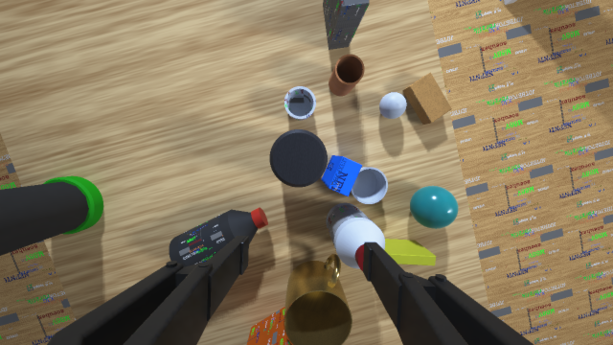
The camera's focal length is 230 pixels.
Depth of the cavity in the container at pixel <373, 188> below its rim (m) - 0.031 m
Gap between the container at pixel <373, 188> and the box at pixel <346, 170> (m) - 0.010 m
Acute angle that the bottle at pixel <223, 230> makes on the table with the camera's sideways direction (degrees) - 26°
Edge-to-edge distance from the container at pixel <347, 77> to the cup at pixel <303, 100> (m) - 0.034 m
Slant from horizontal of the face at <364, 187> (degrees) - 0°
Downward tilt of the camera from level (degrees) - 84°
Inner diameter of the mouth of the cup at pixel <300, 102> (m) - 0.039 m
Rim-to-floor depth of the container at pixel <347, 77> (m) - 0.061 m
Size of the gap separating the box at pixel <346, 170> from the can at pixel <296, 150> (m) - 0.017 m
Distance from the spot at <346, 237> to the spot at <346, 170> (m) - 0.083 m
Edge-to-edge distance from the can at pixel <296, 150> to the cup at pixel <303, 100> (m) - 0.022 m
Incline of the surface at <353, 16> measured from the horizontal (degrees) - 90°
